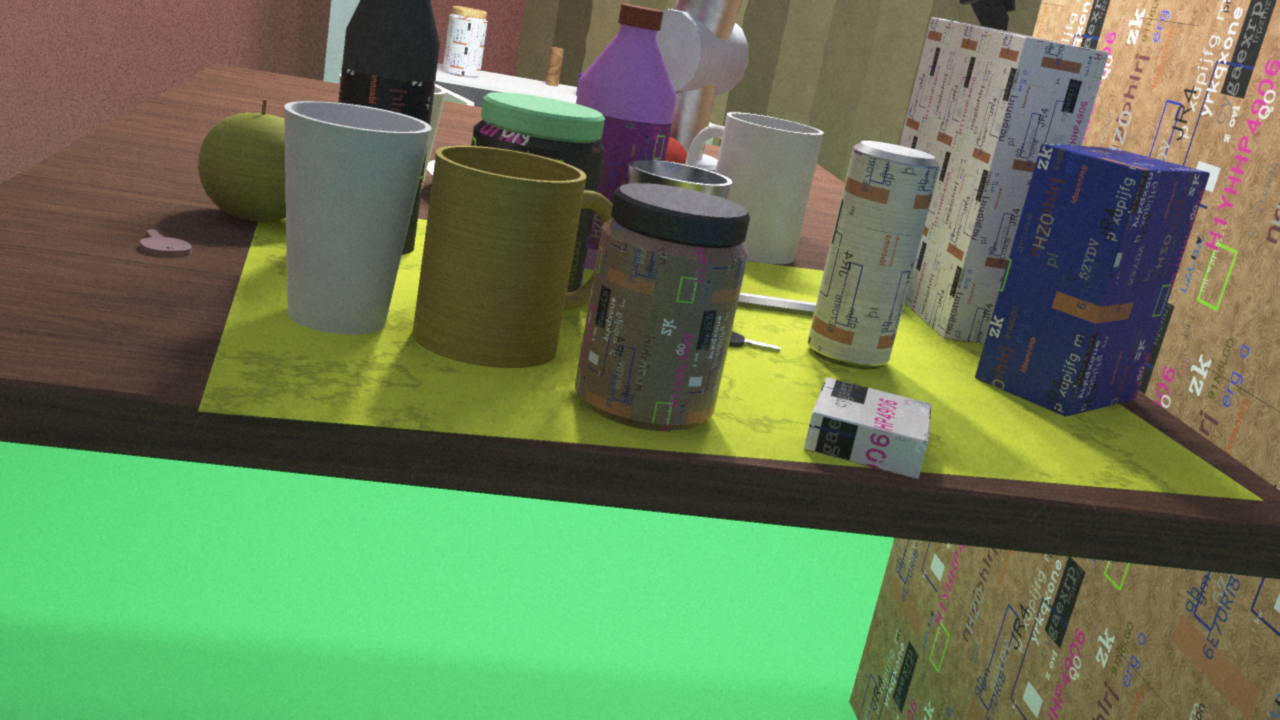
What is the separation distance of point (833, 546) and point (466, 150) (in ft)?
6.282

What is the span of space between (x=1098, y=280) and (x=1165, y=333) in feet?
1.906

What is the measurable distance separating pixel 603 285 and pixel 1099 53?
0.428 metres

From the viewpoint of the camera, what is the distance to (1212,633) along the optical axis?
1.110m

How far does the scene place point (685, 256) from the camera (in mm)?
564

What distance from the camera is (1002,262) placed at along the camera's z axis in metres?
0.854

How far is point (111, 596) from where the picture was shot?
1.833m

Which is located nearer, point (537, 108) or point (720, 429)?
point (720, 429)

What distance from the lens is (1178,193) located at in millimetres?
737

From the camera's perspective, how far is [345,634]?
6.073 ft

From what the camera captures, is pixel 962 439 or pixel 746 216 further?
pixel 962 439

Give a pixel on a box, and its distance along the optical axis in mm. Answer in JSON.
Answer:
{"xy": [870, 428], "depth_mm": 599}

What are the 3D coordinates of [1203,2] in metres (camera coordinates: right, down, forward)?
(0.575, -0.365, 1.246)

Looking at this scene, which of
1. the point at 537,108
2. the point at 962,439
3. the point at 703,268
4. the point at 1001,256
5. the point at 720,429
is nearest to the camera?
the point at 703,268

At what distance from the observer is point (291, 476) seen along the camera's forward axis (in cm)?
231.3

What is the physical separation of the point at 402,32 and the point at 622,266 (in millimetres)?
283

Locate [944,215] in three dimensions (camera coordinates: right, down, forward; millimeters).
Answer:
(222, -105, 892)

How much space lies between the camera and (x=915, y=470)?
59.8 centimetres
